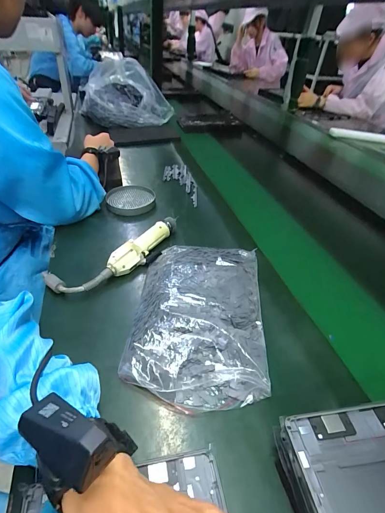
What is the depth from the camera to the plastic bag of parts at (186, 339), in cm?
41.9
